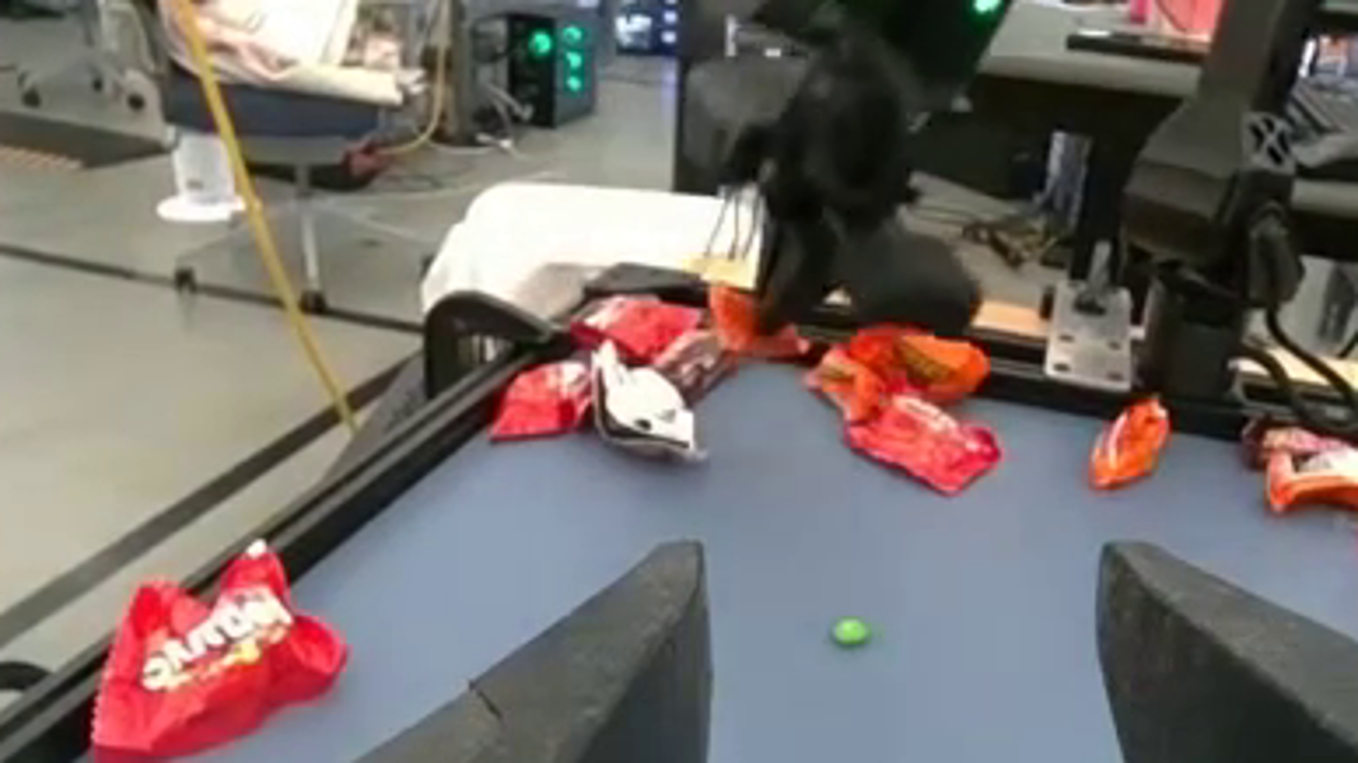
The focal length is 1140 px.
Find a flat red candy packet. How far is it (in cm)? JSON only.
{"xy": [218, 656], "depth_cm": 37.4}
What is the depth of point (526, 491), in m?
0.539
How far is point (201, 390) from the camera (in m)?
2.531
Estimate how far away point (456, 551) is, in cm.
48.8
